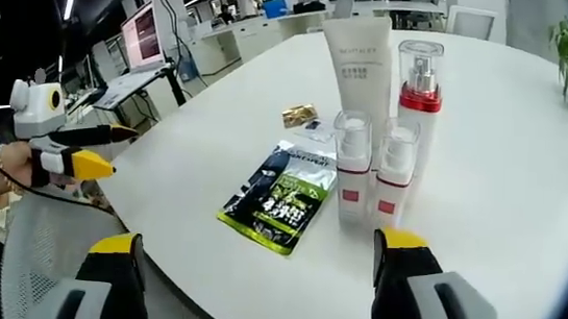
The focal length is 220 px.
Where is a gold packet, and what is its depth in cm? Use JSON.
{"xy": [298, 114], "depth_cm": 42.2}
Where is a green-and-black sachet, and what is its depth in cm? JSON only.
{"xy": [278, 195], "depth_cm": 27.0}
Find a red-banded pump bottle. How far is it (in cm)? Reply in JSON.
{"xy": [419, 112], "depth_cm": 13.9}
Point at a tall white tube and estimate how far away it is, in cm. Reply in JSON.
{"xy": [356, 75], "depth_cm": 17.2}
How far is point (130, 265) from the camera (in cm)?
6.8
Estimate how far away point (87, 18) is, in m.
0.65
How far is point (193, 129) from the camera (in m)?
0.51
